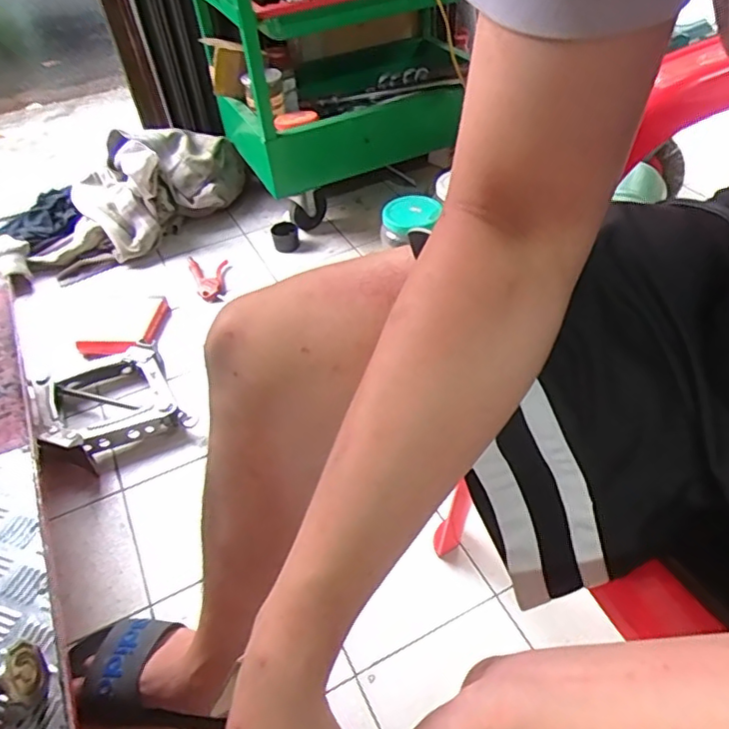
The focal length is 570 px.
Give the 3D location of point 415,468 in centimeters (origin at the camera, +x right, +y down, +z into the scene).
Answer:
(2.4, 4.9, 26.9)

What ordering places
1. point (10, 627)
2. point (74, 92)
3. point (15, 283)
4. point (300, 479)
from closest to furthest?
point (300, 479)
point (10, 627)
point (15, 283)
point (74, 92)

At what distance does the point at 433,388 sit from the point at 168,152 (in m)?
1.204

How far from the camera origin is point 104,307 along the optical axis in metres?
1.141

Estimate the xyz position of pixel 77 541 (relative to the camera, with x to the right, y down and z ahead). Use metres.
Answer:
(-0.390, 0.241, 0.774)

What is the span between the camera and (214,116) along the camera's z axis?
1.412 m

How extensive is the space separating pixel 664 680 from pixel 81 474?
32.37 inches

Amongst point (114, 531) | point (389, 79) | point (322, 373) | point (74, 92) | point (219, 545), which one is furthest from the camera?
point (74, 92)

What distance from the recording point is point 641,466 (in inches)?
13.14

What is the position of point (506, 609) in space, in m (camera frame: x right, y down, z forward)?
(0.178, 0.307, 0.711)

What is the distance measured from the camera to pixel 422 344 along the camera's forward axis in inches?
10.69

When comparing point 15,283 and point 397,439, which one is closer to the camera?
point 397,439

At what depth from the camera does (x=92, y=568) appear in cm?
75.1

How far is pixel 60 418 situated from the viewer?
878mm

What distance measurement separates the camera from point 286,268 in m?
1.240

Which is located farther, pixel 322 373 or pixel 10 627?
pixel 10 627

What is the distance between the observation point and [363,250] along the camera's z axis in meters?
1.265

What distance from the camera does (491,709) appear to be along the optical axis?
0.242 m

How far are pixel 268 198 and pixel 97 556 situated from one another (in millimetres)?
919

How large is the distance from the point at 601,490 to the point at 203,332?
0.900 m

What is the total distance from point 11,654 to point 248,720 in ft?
1.114

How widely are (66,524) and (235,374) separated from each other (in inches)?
23.62
